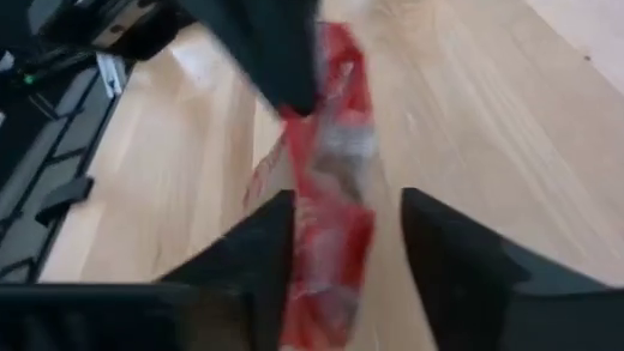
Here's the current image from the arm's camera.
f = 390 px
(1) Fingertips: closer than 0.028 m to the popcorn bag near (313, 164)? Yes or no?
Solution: yes
